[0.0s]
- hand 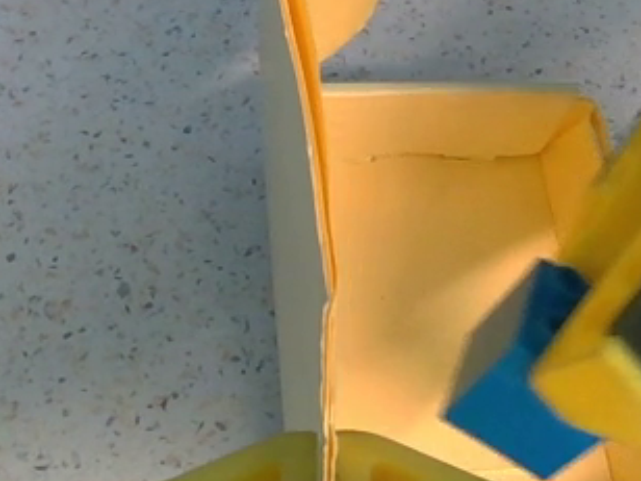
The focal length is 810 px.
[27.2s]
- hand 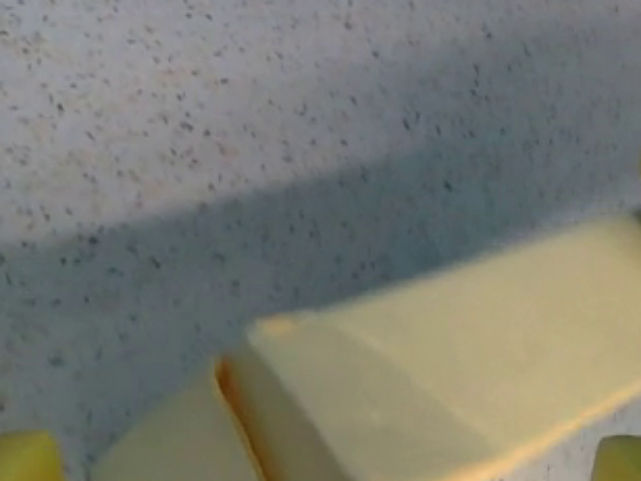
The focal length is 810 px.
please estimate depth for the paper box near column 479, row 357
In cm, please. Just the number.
16.3
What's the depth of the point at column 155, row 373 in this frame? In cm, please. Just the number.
24.7
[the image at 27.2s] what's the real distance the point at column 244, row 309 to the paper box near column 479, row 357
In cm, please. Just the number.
12.2
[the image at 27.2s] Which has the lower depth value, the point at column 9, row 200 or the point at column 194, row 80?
point at column 9, row 200
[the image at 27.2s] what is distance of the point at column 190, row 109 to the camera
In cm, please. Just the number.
29.6
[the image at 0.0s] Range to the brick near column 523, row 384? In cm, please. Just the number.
18.4
